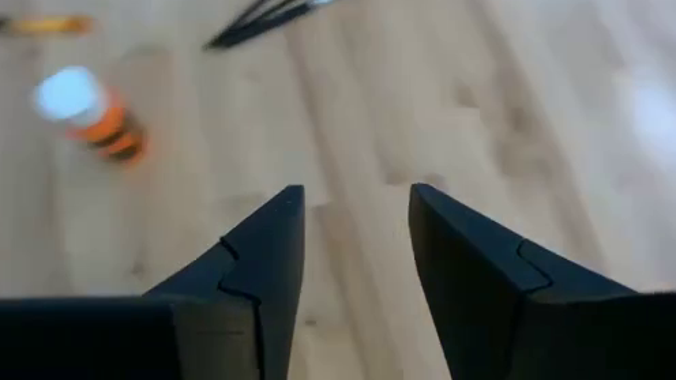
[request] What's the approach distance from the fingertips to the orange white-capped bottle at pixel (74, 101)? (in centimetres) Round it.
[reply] roughly 11cm
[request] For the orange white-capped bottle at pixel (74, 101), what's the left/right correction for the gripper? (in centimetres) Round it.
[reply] left 13cm
